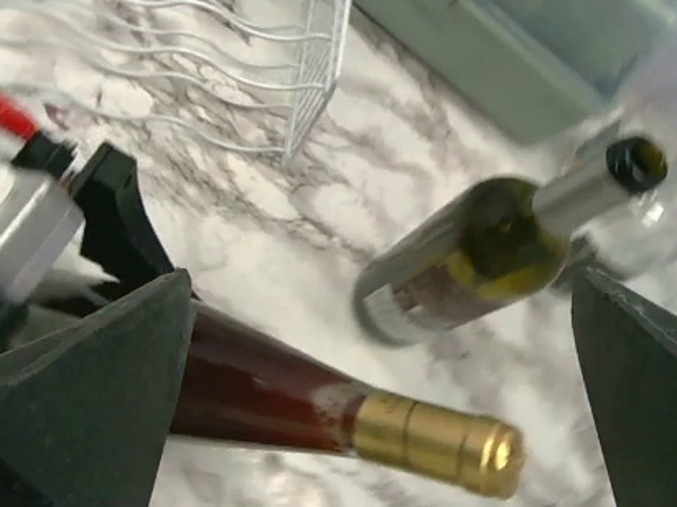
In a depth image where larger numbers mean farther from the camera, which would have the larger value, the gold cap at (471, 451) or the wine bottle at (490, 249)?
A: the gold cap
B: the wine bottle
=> B
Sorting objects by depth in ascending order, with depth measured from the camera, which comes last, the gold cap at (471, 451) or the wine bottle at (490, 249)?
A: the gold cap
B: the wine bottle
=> B
